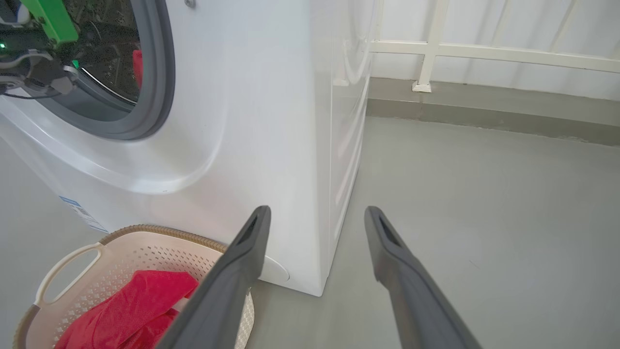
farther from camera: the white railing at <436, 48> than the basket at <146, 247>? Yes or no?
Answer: yes
